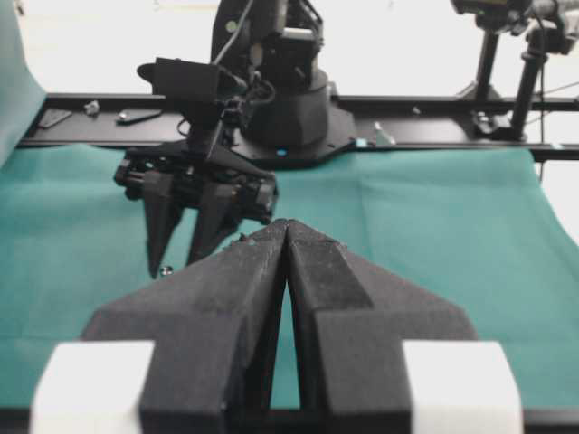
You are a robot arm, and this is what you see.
Guess how far the point at (542, 392) is from the lens. I need it in meters. Digits only. Answer: 0.428
What is the distance between the camera and the point at (213, 229)? I need it in meters. Digits only. Answer: 0.400
Please tell me the depth of the point at (31, 183) as seen from the camera. I need it in meters. Digits only. Answer: 0.607
The point at (441, 361) — depth? I need it in meters. Digits only. Answer: 0.053
